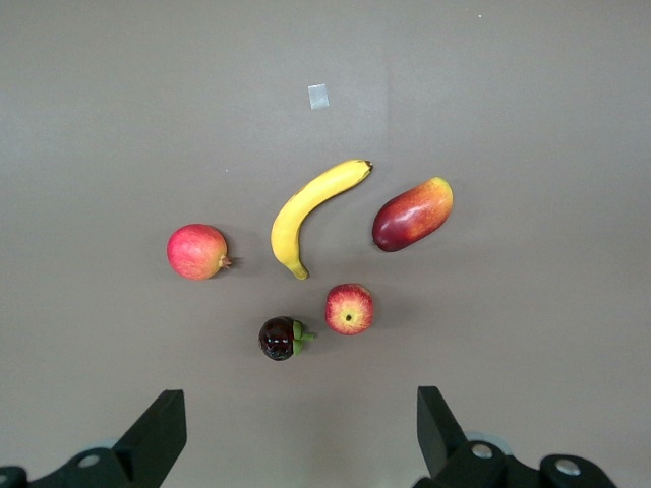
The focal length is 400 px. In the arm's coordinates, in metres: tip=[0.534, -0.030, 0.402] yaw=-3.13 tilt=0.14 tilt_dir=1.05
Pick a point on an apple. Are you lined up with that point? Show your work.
Apple: pixel (349, 304)
Spot straight below the gripper: (341, 232)
Offset right in the picture ~ 0.011 m
Offset up in the picture ~ -0.088 m
Picture right, in the arm's axes = (cos(yaw), sin(yaw)) = (cos(-3.13), sin(-3.13)) = (-1.000, -0.012)
Picture up, in the arm's axes = (-sin(yaw), cos(yaw)) = (0.012, -1.000)
Move = offset right * picture right + offset up * picture up = 0.011 * (-1.000, -0.012) + (-0.088) * (0.012, -1.000) = (-0.012, 0.088) m
Target = tip + move = (0.534, -0.030) + (-0.012, 0.088) = (0.522, 0.058) m
Distance to move = sqrt((-0.012)**2 + 0.088**2) = 0.089 m
Lined up (within 0.02 m)? 0.089 >= 0.02, so no
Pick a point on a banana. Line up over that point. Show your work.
Banana: pixel (342, 177)
Spot straight below the gripper: (341, 232)
Offset right in the picture ~ 0.003 m
Offset up in the picture ~ 0.079 m
Picture right, in the arm's axes = (cos(yaw), sin(yaw)) = (cos(-3.13), sin(-3.13)) = (-1.000, -0.012)
Picture up, in the arm's axes = (-sin(yaw), cos(yaw)) = (0.012, -1.000)
Move = offset right * picture right + offset up * picture up = 0.003 * (-1.000, -0.012) + 0.079 * (0.012, -1.000) = (-0.002, -0.079) m
Target = tip + move = (0.534, -0.030) + (-0.002, -0.079) = (0.532, -0.109) m
Distance to move = sqrt((-0.002)**2 + (-0.079)**2) = 0.079 m
Lined up before the move (within 0.02 m)? 0.079 >= 0.02, so no
